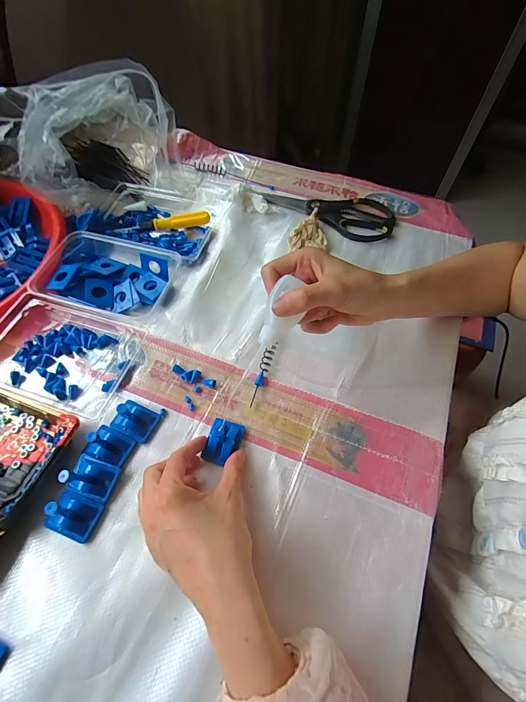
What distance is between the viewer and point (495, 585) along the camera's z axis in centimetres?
31.1

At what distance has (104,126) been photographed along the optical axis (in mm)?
558

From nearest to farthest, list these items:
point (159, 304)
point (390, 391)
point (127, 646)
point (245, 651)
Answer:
point (245, 651), point (127, 646), point (390, 391), point (159, 304)

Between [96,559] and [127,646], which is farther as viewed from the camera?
[96,559]

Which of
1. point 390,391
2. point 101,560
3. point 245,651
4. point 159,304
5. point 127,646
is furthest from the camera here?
point 159,304

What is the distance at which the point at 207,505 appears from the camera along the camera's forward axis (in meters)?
0.270

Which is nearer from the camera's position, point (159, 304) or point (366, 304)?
point (366, 304)

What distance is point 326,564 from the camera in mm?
292

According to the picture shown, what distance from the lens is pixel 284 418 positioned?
360 mm

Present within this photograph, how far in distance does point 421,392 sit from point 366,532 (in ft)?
0.535

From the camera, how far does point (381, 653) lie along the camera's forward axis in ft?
0.853

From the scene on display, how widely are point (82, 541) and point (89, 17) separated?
58.46 inches

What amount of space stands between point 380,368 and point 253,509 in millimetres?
211

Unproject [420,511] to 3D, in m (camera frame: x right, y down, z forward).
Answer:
(0.148, 0.150, 0.317)

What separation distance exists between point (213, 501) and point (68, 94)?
61.1 centimetres

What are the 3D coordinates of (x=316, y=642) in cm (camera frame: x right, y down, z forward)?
(3.7, 20.0, 23.2)

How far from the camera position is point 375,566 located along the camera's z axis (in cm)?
29.3

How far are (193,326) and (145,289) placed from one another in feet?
0.274

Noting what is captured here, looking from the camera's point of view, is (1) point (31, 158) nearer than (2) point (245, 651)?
No

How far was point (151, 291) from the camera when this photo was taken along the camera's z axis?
437 mm

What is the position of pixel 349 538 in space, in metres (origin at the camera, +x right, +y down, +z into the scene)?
(0.077, 0.168, 0.302)

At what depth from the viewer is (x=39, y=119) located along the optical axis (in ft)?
1.563

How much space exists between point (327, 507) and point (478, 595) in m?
0.159
